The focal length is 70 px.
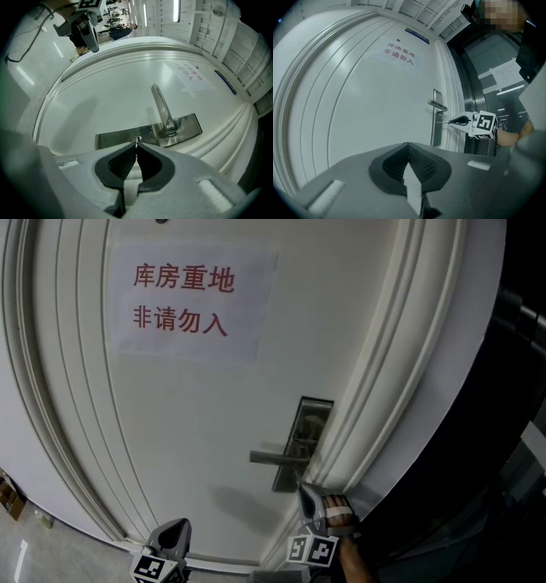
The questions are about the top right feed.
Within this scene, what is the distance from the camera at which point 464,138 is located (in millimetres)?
418

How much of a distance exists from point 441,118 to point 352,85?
456 mm

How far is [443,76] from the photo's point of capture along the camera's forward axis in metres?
0.458

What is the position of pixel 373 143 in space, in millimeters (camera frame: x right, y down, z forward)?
(-129, 123, 210)

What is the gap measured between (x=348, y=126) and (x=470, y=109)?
78.3 centimetres

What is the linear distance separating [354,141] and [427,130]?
309mm

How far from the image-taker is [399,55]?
32.7 centimetres

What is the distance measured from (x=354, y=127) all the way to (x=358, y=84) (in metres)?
0.163

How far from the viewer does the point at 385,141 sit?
0.757ft

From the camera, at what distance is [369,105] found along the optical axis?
0.227 m

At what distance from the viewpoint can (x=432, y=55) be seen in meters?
0.492

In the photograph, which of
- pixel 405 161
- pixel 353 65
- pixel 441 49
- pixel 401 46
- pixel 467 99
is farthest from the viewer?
pixel 441 49

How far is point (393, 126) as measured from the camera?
10.04 inches

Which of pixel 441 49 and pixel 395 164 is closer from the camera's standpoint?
pixel 395 164

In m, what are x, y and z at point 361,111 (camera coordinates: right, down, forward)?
(-0.171, 0.008, 0.212)

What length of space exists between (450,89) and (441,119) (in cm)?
23.1

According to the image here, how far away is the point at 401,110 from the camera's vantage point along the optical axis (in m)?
0.280

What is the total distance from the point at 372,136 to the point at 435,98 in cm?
36.5

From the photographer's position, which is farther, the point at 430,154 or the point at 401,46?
the point at 401,46

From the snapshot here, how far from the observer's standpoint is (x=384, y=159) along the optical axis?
58 mm

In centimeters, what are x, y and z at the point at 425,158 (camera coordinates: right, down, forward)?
(1.8, 5.5, 6.6)

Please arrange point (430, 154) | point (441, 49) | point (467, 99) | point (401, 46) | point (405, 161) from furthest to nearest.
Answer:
point (441, 49) → point (467, 99) → point (401, 46) → point (405, 161) → point (430, 154)
